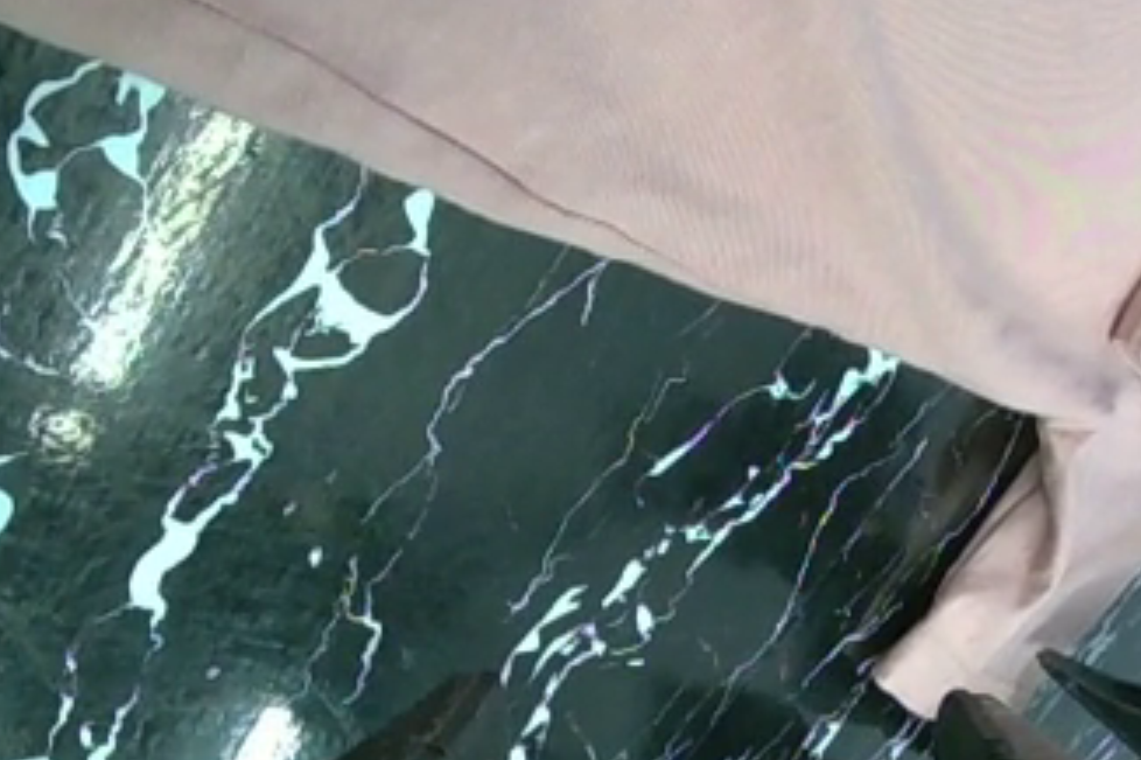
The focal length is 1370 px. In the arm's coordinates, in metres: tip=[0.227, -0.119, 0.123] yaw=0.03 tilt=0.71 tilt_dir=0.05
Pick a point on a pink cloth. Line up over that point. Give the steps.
Pink cloth: at (848, 1)
Going straight down, the gripper lands at: (238, 215)
Gap right in the picture ≈ 0.118 m
Gap up in the picture ≈ -0.002 m
Picture right, in the arm's axes = (cos(yaw), sin(yaw)) = (cos(0.03), sin(0.03)) = (1.000, 0.030)
Picture up, in the arm's axes = (-sin(yaw), cos(yaw)) = (-0.030, 1.000)
Move = gap right * picture right + gap up * picture up = 0.118 * (1.000, 0.030) + (-0.002) * (-0.030, 1.000) = (0.118, 0.002) m
Target = tip + move = (0.227, -0.119) + (0.118, 0.002) = (0.345, -0.117) m
Length of the move = sqrt(0.118^2 + 0.002^2) = 0.118 m
Lined up to begin with (within 0.02 m)? 0.118 >= 0.02, so no
